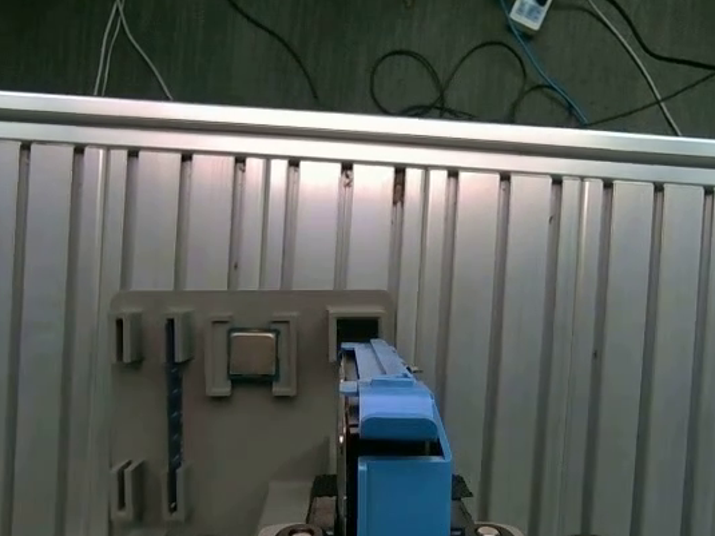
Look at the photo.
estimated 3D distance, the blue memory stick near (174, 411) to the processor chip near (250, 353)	6.8 cm.
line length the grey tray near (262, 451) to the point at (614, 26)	134.2 cm.
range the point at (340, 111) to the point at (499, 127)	89.7 cm.
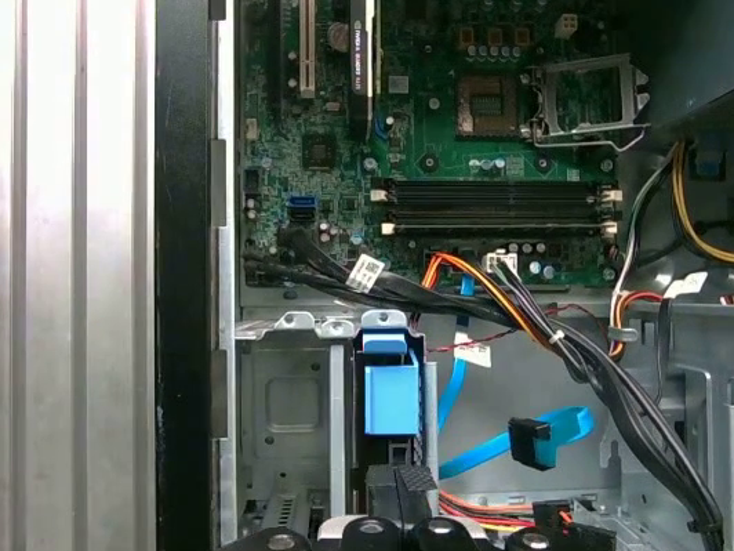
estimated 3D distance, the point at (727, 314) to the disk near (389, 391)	16.7 cm.
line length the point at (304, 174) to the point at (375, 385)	18.2 cm.
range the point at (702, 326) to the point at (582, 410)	13.3 cm.
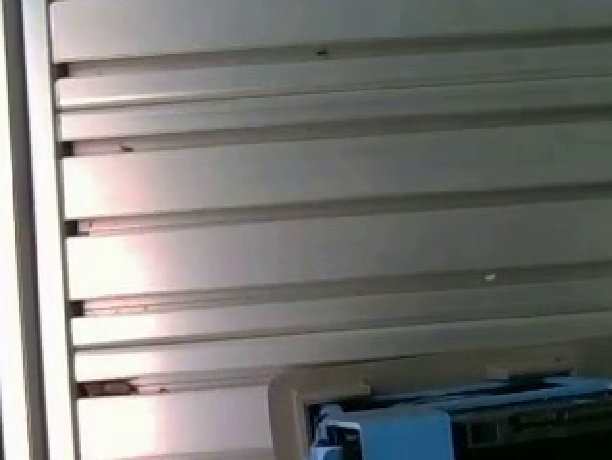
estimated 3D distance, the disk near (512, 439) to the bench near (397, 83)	22.7 cm.
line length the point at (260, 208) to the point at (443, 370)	12.1 cm.
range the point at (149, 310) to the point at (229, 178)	7.7 cm.
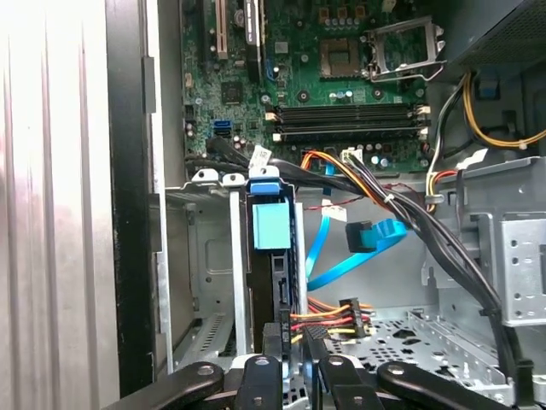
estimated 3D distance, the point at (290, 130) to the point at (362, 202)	10.7 cm.
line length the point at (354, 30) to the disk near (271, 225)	25.4 cm.
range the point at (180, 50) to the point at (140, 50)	17.5 cm.
